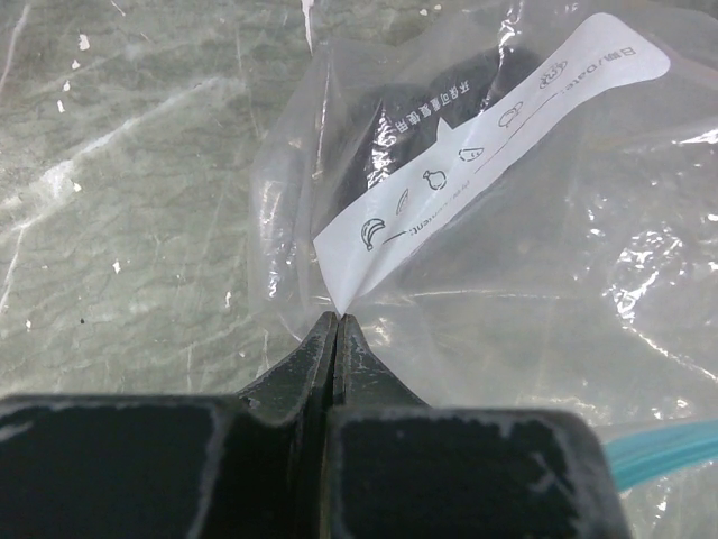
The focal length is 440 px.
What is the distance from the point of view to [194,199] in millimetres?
195

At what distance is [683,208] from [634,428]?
0.148 m

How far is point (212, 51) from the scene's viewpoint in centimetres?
20.4

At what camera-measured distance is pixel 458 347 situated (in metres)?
0.239

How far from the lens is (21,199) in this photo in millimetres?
173

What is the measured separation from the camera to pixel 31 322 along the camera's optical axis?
0.170 meters

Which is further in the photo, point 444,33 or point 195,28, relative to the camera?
point 444,33

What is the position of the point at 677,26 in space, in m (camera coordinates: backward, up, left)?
(-0.314, 0.177, -0.230)

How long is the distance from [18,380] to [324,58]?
0.643 feet

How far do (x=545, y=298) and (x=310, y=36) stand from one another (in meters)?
0.192

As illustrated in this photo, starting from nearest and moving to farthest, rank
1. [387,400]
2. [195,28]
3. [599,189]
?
[387,400]
[195,28]
[599,189]

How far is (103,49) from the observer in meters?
0.188

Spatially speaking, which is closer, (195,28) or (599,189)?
(195,28)

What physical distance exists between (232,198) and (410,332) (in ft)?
0.365

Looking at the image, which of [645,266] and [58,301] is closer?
[58,301]

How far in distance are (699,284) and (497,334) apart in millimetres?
149

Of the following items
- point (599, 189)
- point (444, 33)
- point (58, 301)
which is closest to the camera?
point (58, 301)

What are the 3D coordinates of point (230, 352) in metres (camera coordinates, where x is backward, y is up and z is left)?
(-0.194, -0.035, 0.056)

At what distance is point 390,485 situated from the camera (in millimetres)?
33

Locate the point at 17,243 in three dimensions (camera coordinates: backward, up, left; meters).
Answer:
(-0.171, 0.012, 0.134)

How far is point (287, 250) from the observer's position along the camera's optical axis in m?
0.208

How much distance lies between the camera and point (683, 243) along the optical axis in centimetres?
28.3
